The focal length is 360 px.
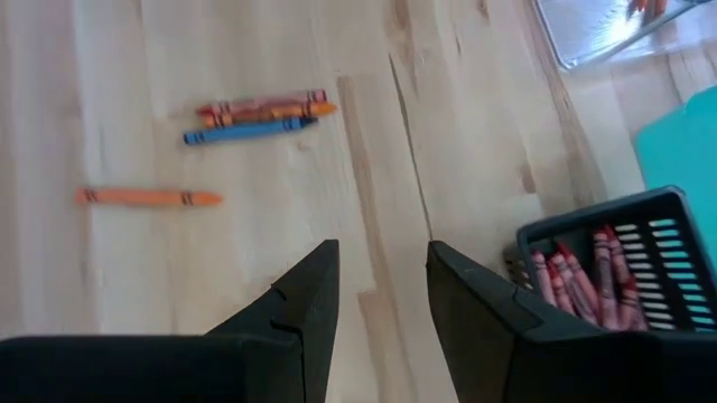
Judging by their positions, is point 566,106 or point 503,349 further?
point 566,106

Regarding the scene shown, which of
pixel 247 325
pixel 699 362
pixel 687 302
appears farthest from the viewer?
pixel 687 302

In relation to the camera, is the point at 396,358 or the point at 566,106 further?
the point at 566,106

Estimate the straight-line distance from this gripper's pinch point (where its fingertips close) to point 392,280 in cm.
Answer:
14.5

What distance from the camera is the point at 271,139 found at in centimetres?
25.8

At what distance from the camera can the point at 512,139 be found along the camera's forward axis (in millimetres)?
274

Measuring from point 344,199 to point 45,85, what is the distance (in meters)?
0.22

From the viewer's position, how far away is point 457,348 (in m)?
0.08

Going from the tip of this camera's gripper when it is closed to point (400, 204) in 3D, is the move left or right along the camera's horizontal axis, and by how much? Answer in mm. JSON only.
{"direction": "right", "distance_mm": 21}

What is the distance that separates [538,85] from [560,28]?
5.5 centimetres

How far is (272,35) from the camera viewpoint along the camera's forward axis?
0.890 ft

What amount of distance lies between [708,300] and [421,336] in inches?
6.73

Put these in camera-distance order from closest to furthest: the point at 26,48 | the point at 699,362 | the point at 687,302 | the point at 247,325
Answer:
the point at 699,362, the point at 247,325, the point at 687,302, the point at 26,48

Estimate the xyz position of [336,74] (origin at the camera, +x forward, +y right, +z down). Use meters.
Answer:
(0.270, -0.014, -0.092)

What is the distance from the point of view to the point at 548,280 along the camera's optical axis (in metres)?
0.25

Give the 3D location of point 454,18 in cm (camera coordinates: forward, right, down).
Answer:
(28.7, 7.8, -14.3)

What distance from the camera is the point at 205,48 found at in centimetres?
26.5

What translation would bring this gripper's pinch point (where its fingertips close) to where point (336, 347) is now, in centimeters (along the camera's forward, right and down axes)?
(12.9, -2.3, 7.9)

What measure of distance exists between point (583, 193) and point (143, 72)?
0.33 m

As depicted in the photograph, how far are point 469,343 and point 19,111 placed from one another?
0.32 m

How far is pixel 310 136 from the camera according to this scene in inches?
10.26

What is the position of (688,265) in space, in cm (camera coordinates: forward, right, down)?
(22.1, 20.4, 4.1)

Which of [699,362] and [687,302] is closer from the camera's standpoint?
[699,362]

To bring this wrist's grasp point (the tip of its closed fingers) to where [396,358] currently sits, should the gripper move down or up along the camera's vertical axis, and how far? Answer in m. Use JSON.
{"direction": "down", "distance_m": 0.087}

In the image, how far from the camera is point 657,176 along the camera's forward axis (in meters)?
0.27

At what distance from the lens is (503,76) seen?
11.10 inches

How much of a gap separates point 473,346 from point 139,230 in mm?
234
